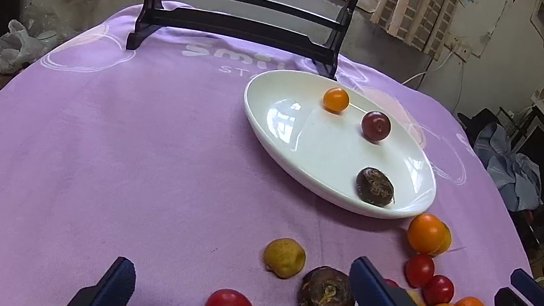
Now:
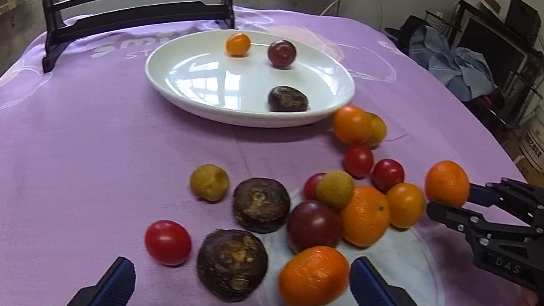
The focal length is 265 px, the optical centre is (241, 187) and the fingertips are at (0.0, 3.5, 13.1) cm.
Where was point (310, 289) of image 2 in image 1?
out of view
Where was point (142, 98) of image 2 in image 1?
[228, 125]
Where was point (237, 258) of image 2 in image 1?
out of view
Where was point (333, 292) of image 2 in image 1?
out of view
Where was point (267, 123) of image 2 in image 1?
[352, 208]
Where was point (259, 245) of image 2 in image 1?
out of view
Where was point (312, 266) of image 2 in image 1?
out of view
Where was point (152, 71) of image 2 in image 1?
[249, 100]
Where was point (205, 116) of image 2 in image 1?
[294, 177]
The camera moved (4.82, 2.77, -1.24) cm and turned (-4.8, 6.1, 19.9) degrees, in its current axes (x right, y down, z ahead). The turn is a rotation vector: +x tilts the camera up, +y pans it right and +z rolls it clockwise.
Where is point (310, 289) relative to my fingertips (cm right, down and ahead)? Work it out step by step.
In image 1: out of view, so can't triangulate
Estimated depth ≈ 12.9 cm
Right of the camera ≈ 3.7 cm
Down from the camera ≈ 5.4 cm
Offset = (right, down, depth) - fingertips = (3.7, 5.4, 12.9) - (0.0, 3.5, 13.1) = (3.7, 1.9, -0.2) cm
Between the fingers? no
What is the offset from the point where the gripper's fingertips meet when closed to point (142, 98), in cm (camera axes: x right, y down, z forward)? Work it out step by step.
In image 1: (228, 125)
Lens distortion: too large to triangulate
Estimated depth ≈ 27.7 cm
Right of the camera ≈ -11.4 cm
Down from the camera ≈ -10.1 cm
Offset = (right, down, depth) - fingertips = (-11.4, -10.1, 27.7) - (0.0, 3.5, 13.1) = (-11.4, -13.6, 14.6) cm
Between the fingers? no
